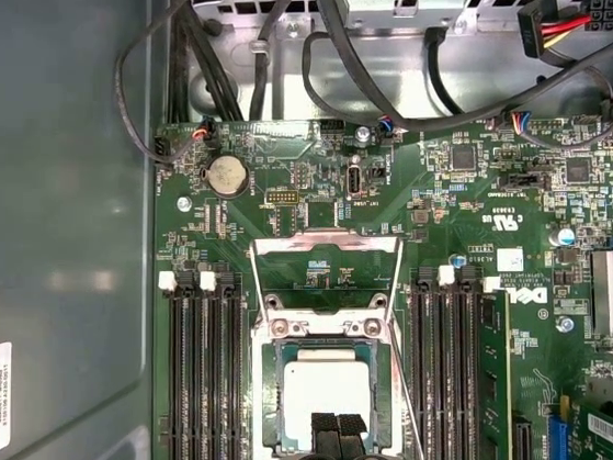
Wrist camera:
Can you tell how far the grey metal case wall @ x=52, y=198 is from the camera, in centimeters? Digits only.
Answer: 14.6
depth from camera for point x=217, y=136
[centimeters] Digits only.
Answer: 22.8
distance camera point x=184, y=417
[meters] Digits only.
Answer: 0.219
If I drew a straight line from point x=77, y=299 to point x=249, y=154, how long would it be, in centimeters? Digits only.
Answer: 11.2
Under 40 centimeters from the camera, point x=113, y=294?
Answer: Yes.
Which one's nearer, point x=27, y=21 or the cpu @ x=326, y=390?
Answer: point x=27, y=21
